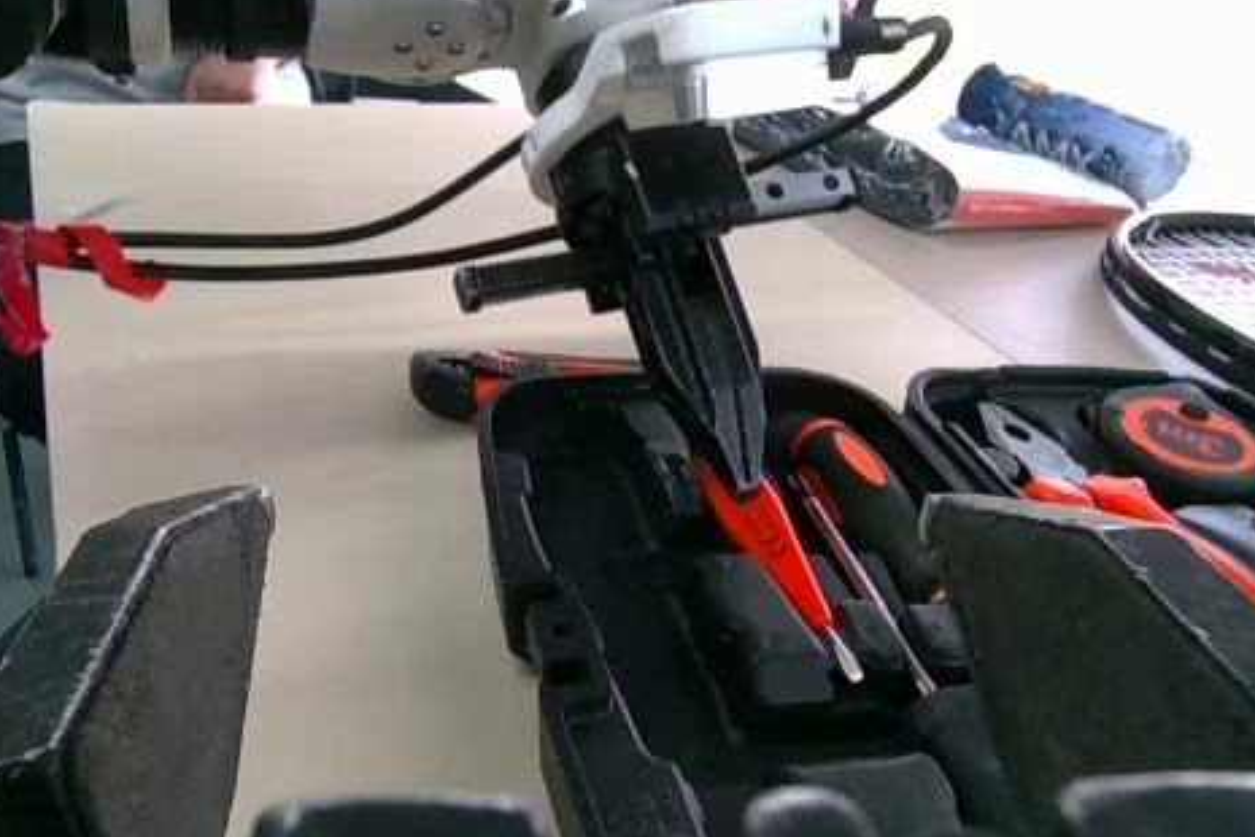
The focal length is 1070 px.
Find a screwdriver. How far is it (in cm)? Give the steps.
Location: (862, 495)
Opposite edges: (836, 524), (895, 476)
Span in pixels = √((895 - 836)² + (524 - 476)²) = 76 px
True span ≈ 2.3 cm
Depth = focal length · true span / span in pixels = 1070 · 2.3 / 76 = 32.4 cm
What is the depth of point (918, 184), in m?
0.573
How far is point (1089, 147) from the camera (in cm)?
64.5
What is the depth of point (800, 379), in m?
0.351
